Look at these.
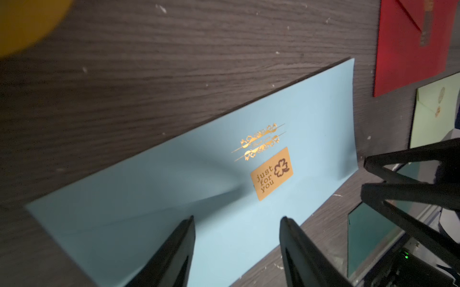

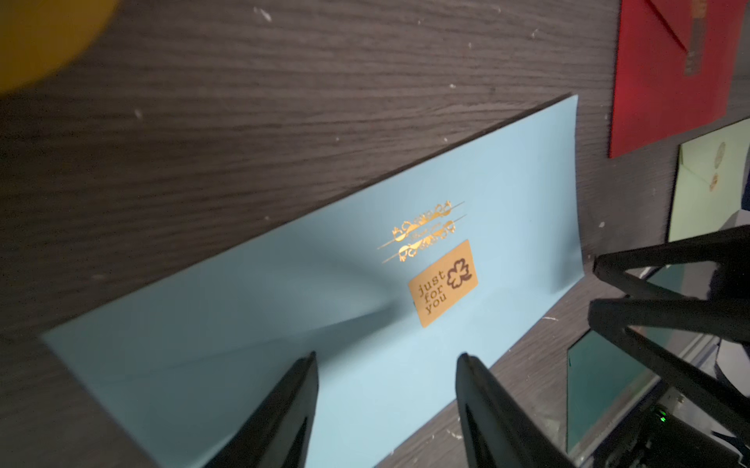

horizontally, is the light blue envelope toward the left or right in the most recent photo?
Left.
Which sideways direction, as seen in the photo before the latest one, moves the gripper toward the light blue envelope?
Left.
